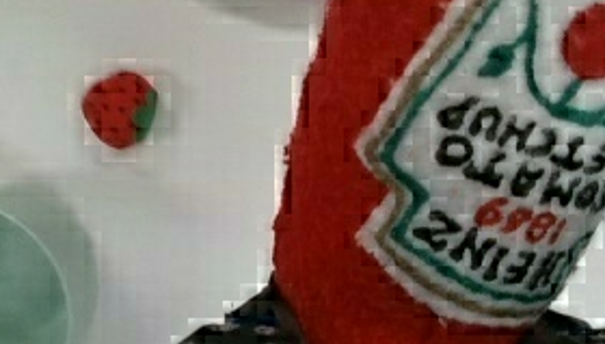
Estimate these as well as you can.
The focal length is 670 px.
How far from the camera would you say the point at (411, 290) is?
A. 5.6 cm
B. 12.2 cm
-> B
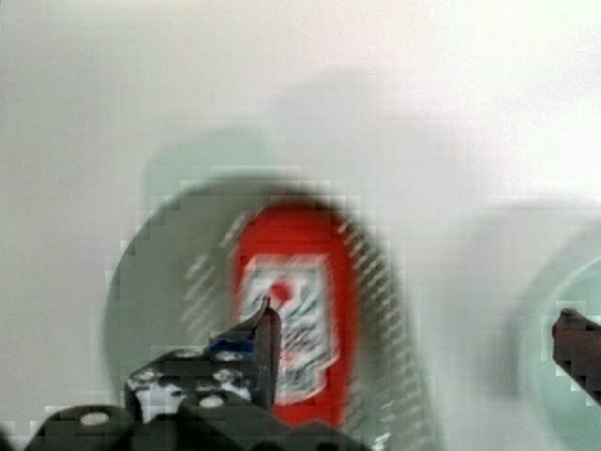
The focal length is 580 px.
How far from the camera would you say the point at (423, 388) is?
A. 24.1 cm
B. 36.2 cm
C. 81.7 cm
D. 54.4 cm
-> B
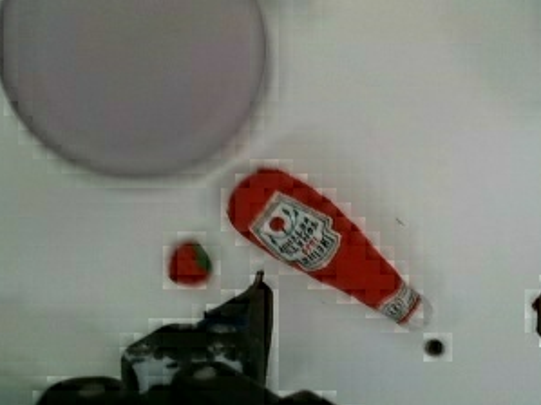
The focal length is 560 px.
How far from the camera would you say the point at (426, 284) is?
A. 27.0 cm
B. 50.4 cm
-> B
